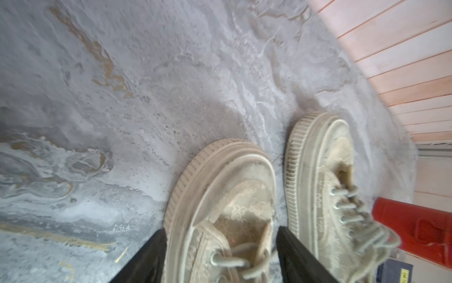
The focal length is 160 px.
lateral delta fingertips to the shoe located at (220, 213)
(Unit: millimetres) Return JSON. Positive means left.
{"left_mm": 1}
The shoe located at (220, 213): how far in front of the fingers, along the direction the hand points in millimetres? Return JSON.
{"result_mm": 24}
